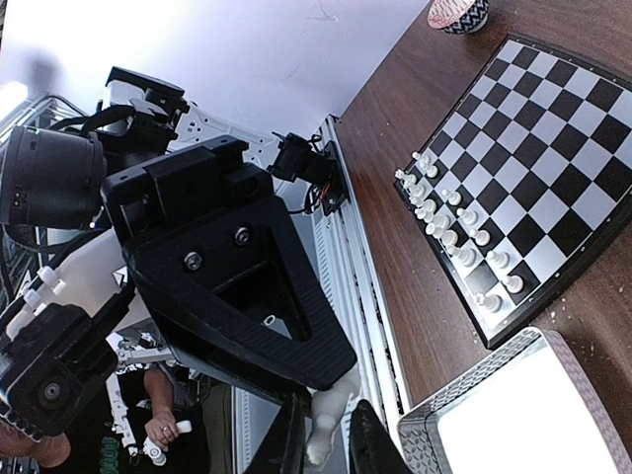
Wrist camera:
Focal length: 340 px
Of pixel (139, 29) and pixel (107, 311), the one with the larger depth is pixel (139, 29).
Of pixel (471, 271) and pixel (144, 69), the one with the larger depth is pixel (144, 69).
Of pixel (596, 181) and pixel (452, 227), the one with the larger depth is pixel (452, 227).
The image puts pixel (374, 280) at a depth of 469 mm.
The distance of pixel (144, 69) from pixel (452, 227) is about 763 mm.
